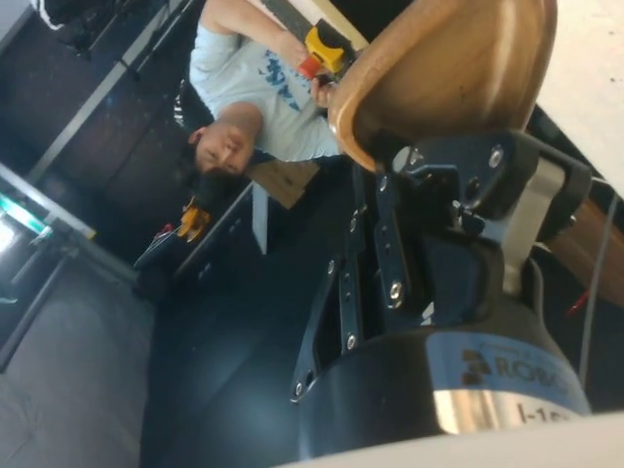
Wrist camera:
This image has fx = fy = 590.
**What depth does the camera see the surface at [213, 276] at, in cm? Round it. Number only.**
395

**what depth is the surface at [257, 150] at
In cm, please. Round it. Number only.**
200

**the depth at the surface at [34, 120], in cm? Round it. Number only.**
433

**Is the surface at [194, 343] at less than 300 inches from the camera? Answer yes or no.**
Yes.

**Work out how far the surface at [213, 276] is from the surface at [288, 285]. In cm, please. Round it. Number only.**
107

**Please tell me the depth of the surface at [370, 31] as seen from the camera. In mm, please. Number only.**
1143

